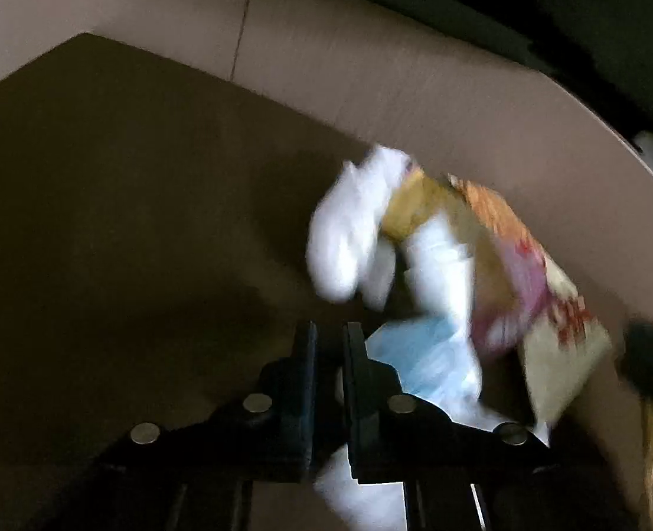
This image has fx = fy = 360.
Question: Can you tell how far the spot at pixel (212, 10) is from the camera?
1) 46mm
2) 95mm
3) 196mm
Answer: 3

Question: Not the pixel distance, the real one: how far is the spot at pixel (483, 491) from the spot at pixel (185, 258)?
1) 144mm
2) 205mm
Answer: 1

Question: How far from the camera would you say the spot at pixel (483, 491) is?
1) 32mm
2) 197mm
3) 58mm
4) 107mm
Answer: 3

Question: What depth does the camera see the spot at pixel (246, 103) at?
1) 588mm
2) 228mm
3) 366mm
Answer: 2

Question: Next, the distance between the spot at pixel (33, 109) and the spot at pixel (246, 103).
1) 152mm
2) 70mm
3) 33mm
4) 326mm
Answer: 1

